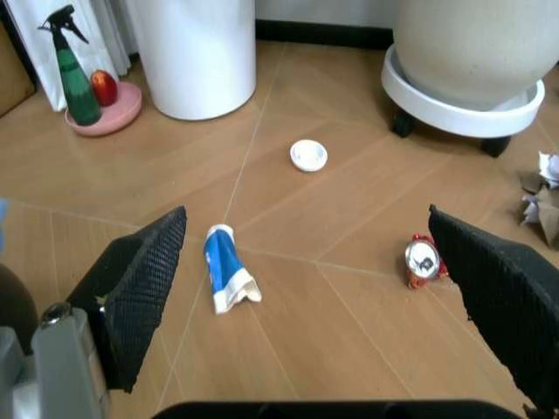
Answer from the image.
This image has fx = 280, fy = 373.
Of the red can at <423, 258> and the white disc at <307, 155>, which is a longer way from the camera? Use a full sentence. Of the red can at <423, 258> and the white disc at <307, 155>, the one sitting further away is the white disc.
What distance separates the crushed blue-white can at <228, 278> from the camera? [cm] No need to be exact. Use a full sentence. From the viewpoint of this photo, the crushed blue-white can at <228, 278> is 47 centimetres away.
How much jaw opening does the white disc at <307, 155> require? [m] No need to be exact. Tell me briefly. Measured across, the white disc at <307, 155> comes to 0.09 metres.
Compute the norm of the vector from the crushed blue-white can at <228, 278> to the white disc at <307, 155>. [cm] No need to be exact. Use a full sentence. The actual distance between the crushed blue-white can at <228, 278> and the white disc at <307, 155> is close to 34 centimetres.
